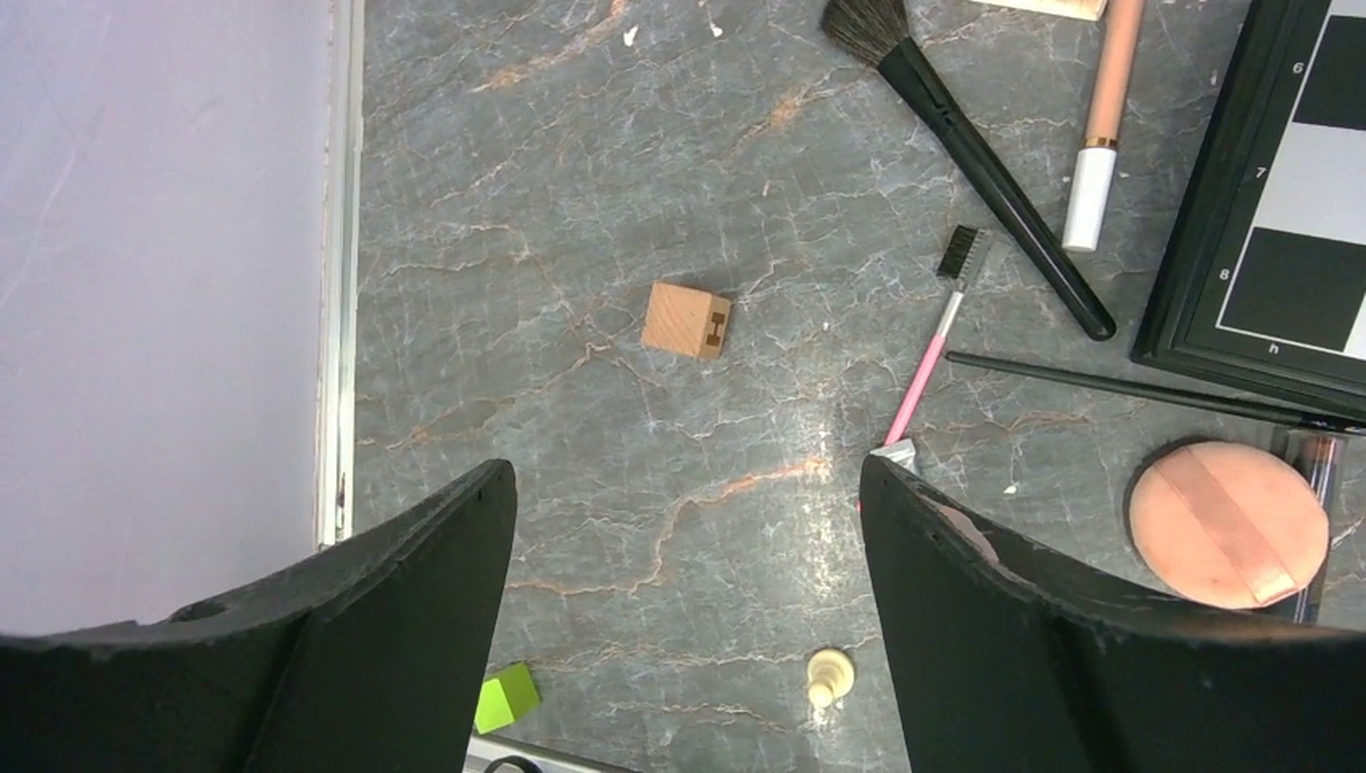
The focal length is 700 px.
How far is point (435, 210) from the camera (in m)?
0.405
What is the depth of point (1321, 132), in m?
0.228
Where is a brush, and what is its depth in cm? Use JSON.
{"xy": [860, 36], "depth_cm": 30.5}
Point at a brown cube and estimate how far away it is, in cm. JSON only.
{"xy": [690, 313], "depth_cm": 31.5}
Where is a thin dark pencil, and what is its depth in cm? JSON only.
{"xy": [1278, 414], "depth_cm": 25.8}
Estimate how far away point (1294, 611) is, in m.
0.252
